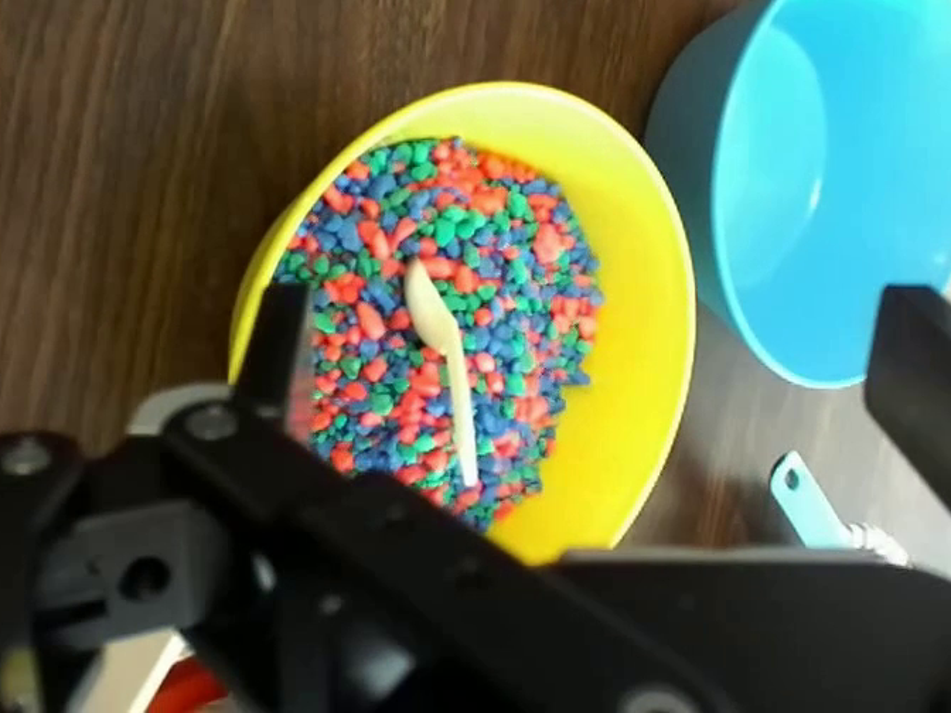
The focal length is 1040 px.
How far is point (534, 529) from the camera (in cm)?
36.0
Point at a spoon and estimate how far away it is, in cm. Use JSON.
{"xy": [433, 321], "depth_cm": 31.1}
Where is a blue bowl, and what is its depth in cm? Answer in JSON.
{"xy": [817, 109], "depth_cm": 47.7}
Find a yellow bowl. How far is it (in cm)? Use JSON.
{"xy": [534, 123], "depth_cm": 32.5}
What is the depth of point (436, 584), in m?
0.083
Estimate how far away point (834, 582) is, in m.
0.093
